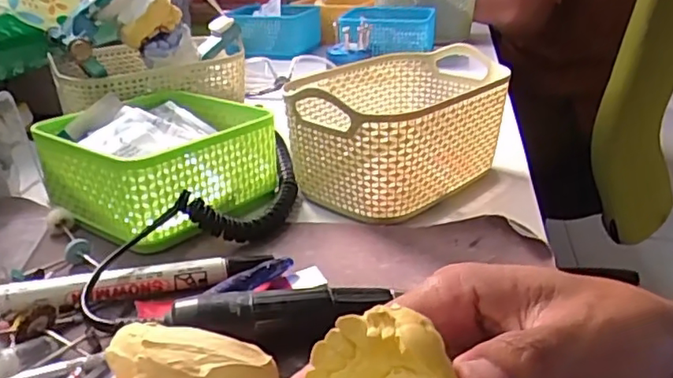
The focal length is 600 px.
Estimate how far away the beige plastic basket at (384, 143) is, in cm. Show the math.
Endpoints: (285, 113), (503, 113)
Real size ≈ 16.8 cm
Size in the image = 503 - 285 = 218 px
Distance = focal length · real size / size in the image = 600 · 16.8 / 218 = 46.2 cm
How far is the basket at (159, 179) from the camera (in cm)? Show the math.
Endpoints: (46, 192), (275, 133)
Real size ≈ 17.2 cm
Size in the image = √((275 - 46)² + (192 - 133)²) = 236 px
Distance = focal length · real size / size in the image = 600 · 17.2 / 236 = 43.7 cm
